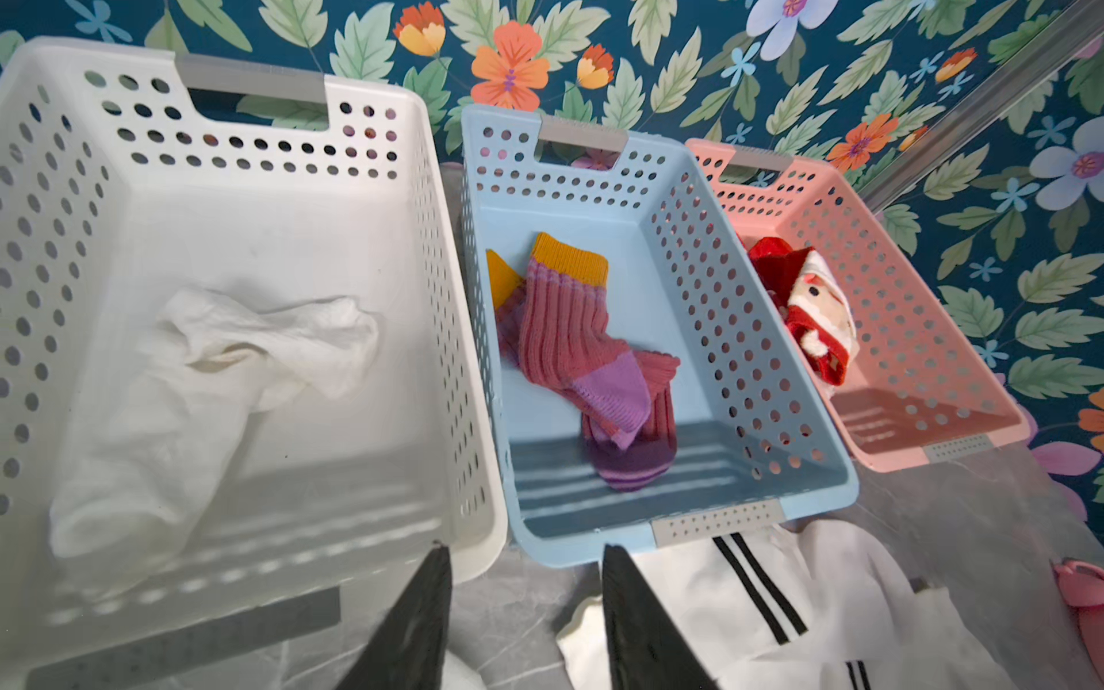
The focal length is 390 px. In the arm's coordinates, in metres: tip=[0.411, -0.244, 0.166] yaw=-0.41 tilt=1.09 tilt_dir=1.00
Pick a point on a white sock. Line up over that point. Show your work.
White sock: pixel (239, 346)
Going straight down, the gripper lands at: (455, 599)
Gap right in the image ≈ -0.131 m
Gap up in the image ≈ 0.106 m
Image right, in the arm's axes = (cos(yaw), sin(yaw)) = (cos(-0.41), sin(-0.41)) = (0.917, -0.399)
Image up, in the arm's axes = (-sin(yaw), cos(yaw)) = (0.399, 0.917)
Move = gap right × image right + gap up × image up = -0.131 × (0.917, -0.399) + 0.106 × (0.399, 0.917) = (-0.078, 0.149) m
Goal = tip + move = (0.411, -0.244) + (-0.078, 0.149) = (0.333, -0.095) m
Distance to move = √((-0.078)² + 0.149²) = 0.168 m
Lined up before moving (within 0.02 m)? 0.168 ≥ 0.02, so no
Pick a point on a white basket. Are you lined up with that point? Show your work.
White basket: pixel (270, 148)
Going straight down, the gripper lands at: (455, 599)
Gap right in the image ≈ -0.165 m
Gap up in the image ≈ 0.255 m
Image right, in the arm's axes = (cos(yaw), sin(yaw)) = (cos(-0.41), sin(-0.41)) = (0.917, -0.399)
Image up, in the arm's axes = (-sin(yaw), cos(yaw)) = (0.399, 0.917)
Move = gap right × image right + gap up × image up = -0.165 × (0.917, -0.399) + 0.255 × (0.399, 0.917) = (-0.050, 0.300) m
Goal = tip + move = (0.411, -0.244) + (-0.050, 0.300) = (0.361, 0.056) m
Distance to move = √((-0.050)² + 0.300²) = 0.304 m
Lined up (within 0.02 m)? 0.304 ≥ 0.02, so no
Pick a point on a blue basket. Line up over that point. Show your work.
Blue basket: pixel (706, 238)
Going straight down, the gripper lands at: (455, 599)
Gap right in the image ≈ 0.175 m
Gap up in the image ≈ 0.241 m
Image right, in the arm's axes = (cos(yaw), sin(yaw)) = (cos(-0.41), sin(-0.41)) = (0.917, -0.399)
Image up, in the arm's axes = (-sin(yaw), cos(yaw)) = (0.399, 0.917)
Move = gap right × image right + gap up × image up = 0.175 × (0.917, -0.399) + 0.241 × (0.399, 0.917) = (0.257, 0.151) m
Goal = tip + move = (0.411, -0.244) + (0.257, 0.151) = (0.668, -0.093) m
Distance to move = √(0.257² + 0.151²) = 0.298 m
Lined up before moving (within 0.02 m)? 0.298 ≥ 0.02, so no
